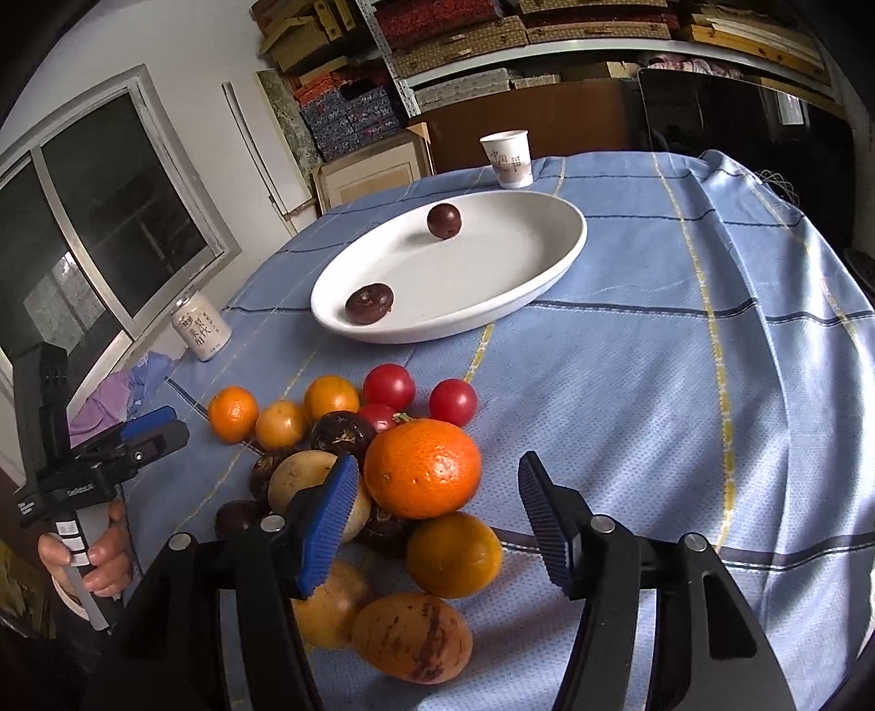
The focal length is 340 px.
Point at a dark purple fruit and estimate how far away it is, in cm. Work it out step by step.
Location: (369, 304)
Edges: (347, 316), (391, 291)
Size in the image = √((391 − 347)² + (316 − 291)²) = 51 px
True size ≈ 4.1 cm
Distance = focal length × true size ÷ size in the image = 340 × 4.1 ÷ 51 = 27.3 cm
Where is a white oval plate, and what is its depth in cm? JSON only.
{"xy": [518, 240], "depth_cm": 30.5}
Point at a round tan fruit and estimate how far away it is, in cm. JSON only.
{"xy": [411, 635], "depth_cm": 8.4}
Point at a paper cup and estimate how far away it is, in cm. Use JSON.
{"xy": [506, 149], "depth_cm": 39.5}
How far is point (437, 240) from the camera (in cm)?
35.6
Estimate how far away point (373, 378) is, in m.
0.199
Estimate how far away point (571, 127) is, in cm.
90.1
